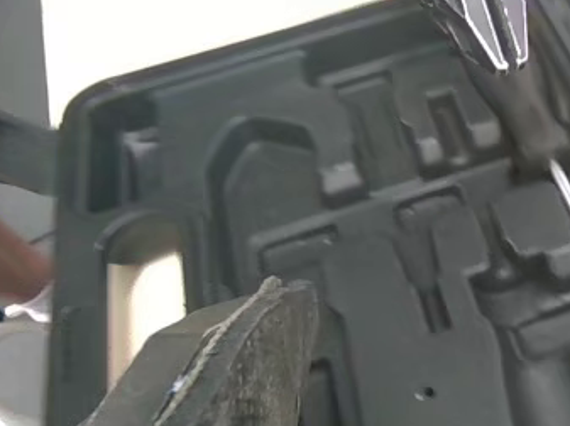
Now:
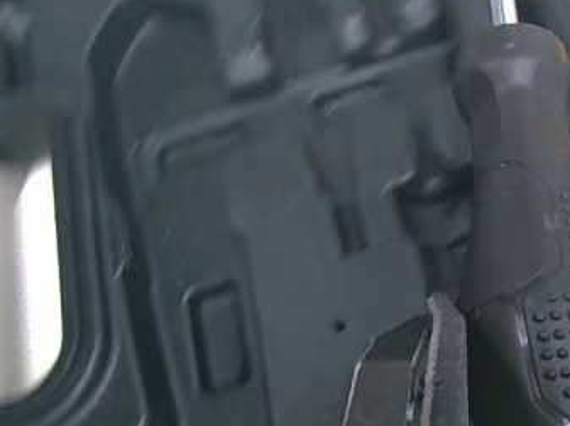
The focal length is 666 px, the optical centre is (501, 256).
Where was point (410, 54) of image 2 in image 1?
[478, 168]
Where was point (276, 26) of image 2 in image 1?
[363, 146]
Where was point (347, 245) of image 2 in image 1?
[432, 324]
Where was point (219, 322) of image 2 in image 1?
[312, 395]
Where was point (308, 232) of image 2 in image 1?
[397, 313]
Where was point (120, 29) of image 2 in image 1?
[230, 149]
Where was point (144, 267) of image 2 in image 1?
hidden
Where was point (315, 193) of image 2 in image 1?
[402, 281]
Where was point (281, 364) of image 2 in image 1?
out of view
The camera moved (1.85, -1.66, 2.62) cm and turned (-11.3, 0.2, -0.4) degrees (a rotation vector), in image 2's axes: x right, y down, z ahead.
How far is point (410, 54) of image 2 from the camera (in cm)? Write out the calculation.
In image 1: (478, 168)
Lens distortion: small
With the camera's turn undone = (478, 168) rotated by (11.3, -0.2, 0.4) degrees = (476, 29)
Shift in x = 476 − 410 = 66 px
Pixels from centre = 476 − 501 = -25 px
Depth = (focal length × move right − pixels from centre × move ahead) / shift = (666 × 1.85 − (-25) × 2.62) / 66 = (1232.1 − (-65.5)) / 66 = 1297.6 / 66 = 19.7 cm
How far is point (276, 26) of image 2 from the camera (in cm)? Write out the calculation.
In image 1: (363, 146)
Lens distortion: small
With the camera's turn undone = (363, 146) rotated by (11.3, -0.2, 0.4) degrees = (354, 3)
Shift in x = 354 − 276 = 78 px
Pixels from centre = 354 − 501 = -147 px
Depth = (focal length × move right − pixels from centre × move ahead) / shift = (666 × 1.85 − (-147) × 2.62) / 78 = (1232.1 − (-385.14)) / 78 = 1617.24 / 78 = 20.7 cm
